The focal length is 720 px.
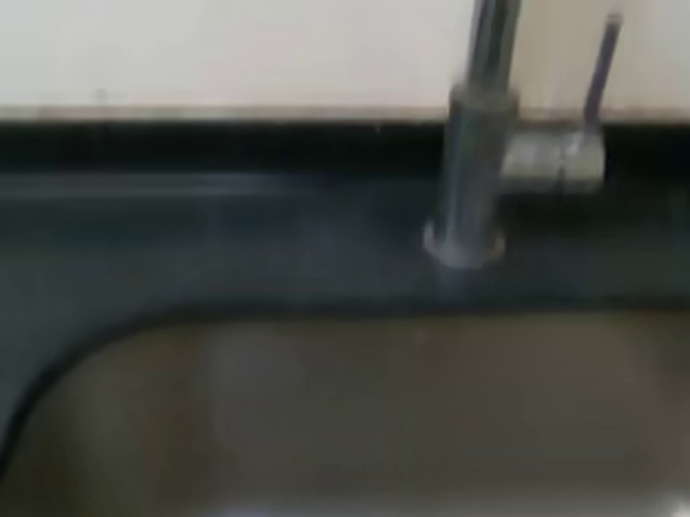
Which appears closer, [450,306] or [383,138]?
[450,306]

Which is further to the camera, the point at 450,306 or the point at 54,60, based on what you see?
the point at 54,60

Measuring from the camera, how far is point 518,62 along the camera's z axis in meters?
0.458

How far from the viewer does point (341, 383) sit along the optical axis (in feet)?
1.068

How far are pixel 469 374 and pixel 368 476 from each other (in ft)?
0.215

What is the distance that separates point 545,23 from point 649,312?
19.6 cm

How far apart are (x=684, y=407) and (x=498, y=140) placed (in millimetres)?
159

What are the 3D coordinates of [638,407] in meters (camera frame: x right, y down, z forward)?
(0.139, 0.071, 0.341)

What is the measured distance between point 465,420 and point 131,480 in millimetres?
149

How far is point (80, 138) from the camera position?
1.452 ft

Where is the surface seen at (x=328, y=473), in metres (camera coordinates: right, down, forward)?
(-0.007, 0.097, 0.320)

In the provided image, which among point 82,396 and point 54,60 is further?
point 54,60

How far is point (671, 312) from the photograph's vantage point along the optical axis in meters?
0.358

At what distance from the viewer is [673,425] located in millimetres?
344

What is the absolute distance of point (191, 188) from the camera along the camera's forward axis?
17.14 inches

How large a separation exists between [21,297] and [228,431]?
4.94 inches

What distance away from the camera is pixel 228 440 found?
31.4 cm

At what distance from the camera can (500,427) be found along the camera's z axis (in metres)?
0.331

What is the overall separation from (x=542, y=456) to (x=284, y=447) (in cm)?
12.0

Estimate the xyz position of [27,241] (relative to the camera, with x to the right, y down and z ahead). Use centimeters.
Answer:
(-17.1, -0.9, 38.7)

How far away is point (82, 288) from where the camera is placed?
35.5cm
